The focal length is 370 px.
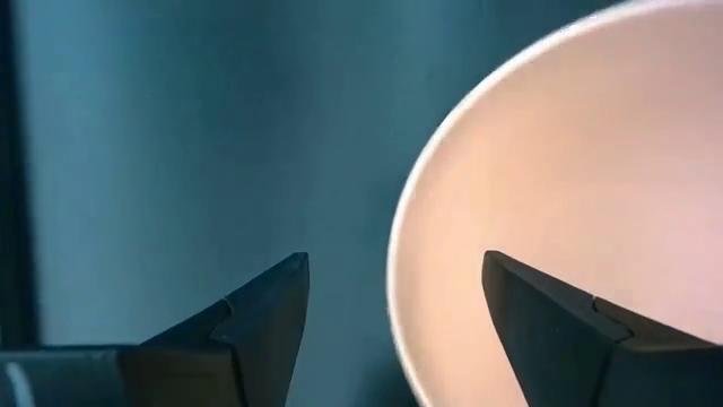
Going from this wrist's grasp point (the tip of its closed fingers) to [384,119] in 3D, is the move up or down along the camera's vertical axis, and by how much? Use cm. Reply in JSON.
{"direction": "up", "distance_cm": 7.1}

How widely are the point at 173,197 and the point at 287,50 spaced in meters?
0.130

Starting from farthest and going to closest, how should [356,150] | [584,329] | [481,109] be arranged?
1. [356,150]
2. [481,109]
3. [584,329]

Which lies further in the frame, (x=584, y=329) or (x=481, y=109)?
(x=481, y=109)

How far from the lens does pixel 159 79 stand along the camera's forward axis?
25.2cm

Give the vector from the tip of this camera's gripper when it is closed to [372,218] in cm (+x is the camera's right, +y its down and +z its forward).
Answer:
(-0.5, -1.2, 11.3)

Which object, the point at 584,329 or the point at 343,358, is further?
the point at 343,358

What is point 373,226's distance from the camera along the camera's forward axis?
22.3 cm

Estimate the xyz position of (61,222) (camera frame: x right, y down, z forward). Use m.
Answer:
(-0.240, 0.012, 0.286)

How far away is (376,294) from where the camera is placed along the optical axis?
0.227 metres

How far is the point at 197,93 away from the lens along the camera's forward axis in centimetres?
24.5

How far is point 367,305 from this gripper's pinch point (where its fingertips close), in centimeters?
12.7

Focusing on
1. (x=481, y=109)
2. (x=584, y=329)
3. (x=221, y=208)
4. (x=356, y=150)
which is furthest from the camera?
(x=221, y=208)

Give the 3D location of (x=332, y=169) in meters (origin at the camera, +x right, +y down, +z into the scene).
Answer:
(-0.020, -0.023, 0.226)

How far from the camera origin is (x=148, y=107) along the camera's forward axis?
0.256m

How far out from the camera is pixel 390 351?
22.9cm

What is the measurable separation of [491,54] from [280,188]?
0.147 meters

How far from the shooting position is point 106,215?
0.275 m

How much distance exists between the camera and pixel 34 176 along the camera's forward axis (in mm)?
289

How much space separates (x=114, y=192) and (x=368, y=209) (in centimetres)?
19.6

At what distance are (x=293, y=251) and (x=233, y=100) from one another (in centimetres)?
10.7

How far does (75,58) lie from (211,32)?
118 mm

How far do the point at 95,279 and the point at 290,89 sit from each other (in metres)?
0.217

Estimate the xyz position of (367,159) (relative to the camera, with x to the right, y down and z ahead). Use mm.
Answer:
(2, -28, 220)

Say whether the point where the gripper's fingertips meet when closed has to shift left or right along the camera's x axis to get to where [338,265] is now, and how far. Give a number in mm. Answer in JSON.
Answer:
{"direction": "left", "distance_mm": 27}

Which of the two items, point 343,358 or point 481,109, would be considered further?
point 343,358

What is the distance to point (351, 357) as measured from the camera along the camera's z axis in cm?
23.5
